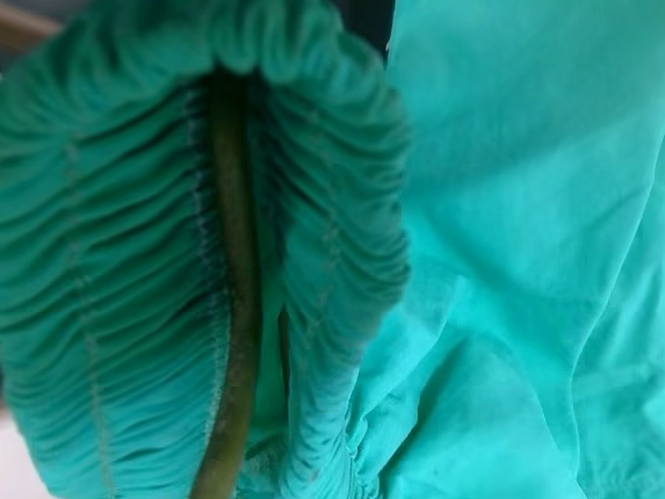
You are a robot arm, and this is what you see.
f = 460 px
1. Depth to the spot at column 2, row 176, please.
6.5 centimetres
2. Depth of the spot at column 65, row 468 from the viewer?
8.9 centimetres
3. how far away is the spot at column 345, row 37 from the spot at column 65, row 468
9.4 centimetres
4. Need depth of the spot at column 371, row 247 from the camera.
7.2 centimetres
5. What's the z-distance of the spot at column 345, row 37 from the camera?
5.7 centimetres
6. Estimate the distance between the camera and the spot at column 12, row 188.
6.7 centimetres
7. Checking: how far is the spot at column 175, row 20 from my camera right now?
5.7 centimetres
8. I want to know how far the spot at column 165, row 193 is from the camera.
7.6 centimetres
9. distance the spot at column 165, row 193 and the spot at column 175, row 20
2.8 centimetres
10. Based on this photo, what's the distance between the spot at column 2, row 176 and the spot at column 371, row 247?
5.5 centimetres
